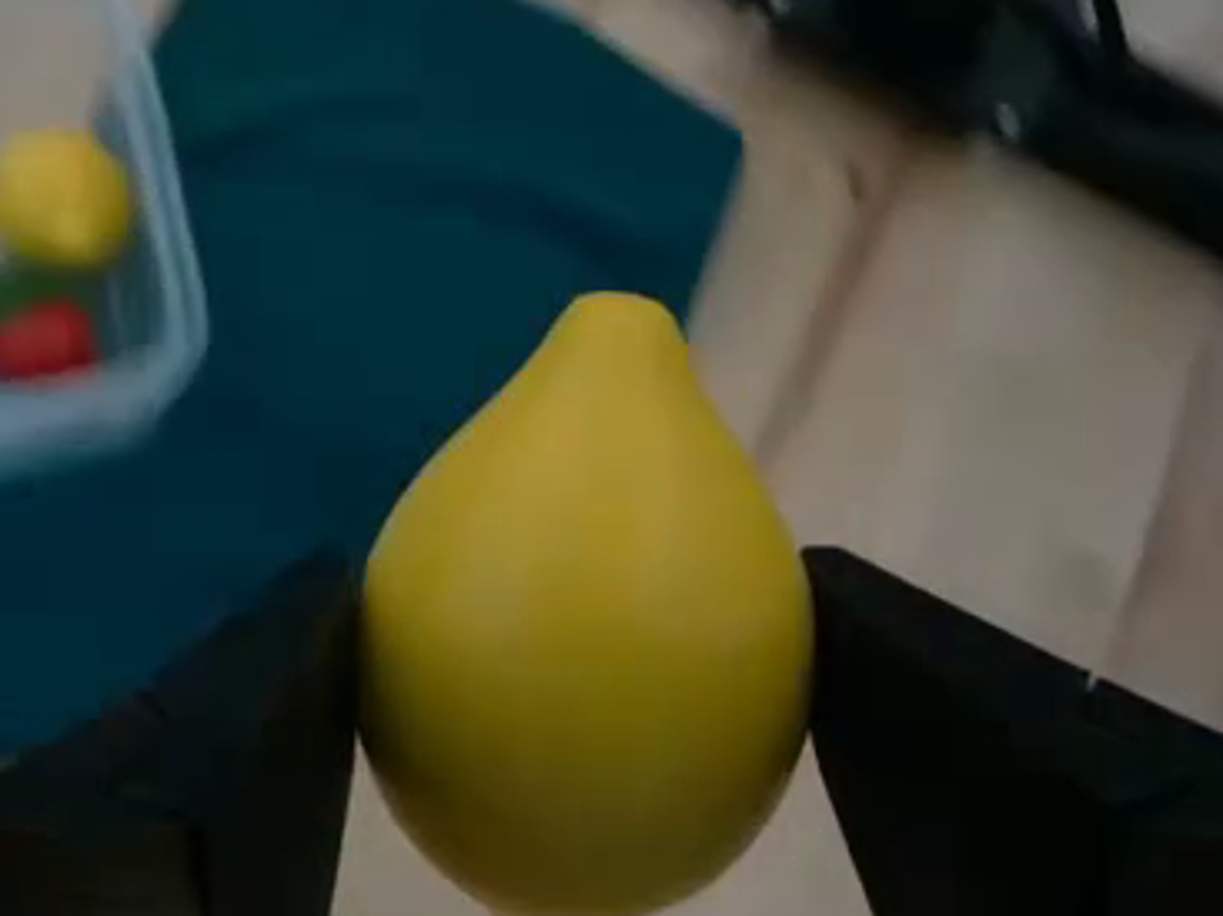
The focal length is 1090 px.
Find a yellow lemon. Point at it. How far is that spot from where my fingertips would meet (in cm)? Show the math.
Where the fingertips would meet: pixel (581, 611), depth ≈ 11.0 cm
Yellow lemon: pixel (61, 198), depth ≈ 32.9 cm
Forward = object depth − fingertip depth = 32.9 − 11.0 = 21.9 cm
Right of the fingertips ≈ -13.8 cm
Down from the fingertips ≈ -8.7 cm
Straight-line distance = √(forward² + right² + down²) = √(21.9² + (-13.8)² + (-8.7)²) = 27.3 cm
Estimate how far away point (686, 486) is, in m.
0.09
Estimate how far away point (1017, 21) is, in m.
0.44
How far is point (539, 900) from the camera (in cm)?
9.4
